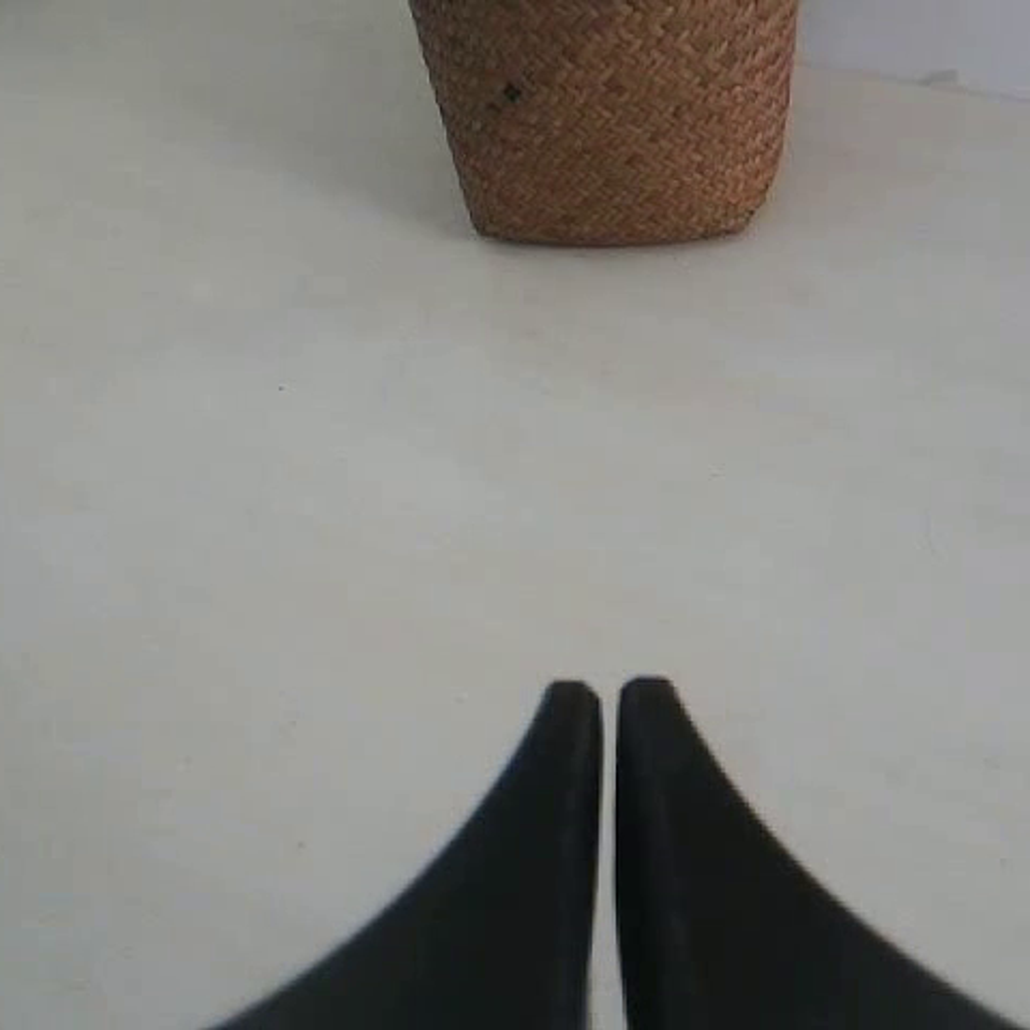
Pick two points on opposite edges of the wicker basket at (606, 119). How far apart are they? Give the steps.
True span ~ 18.1 cm
Opposite edges: (445, 122), (784, 122)
Span in the image = 784 - 445 = 339 px
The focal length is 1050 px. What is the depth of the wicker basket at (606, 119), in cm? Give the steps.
Distance = focal length * true span / span in the image = 1050 * 18.1 / 339 = 56.1 cm
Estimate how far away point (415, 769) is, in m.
0.399
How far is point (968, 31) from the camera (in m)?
0.651
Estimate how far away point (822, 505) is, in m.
0.466
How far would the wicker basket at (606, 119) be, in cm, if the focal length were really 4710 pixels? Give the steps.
Distance = focal length * true span / span in the image = 4710 * 18.1 / 339 = 251.5 cm
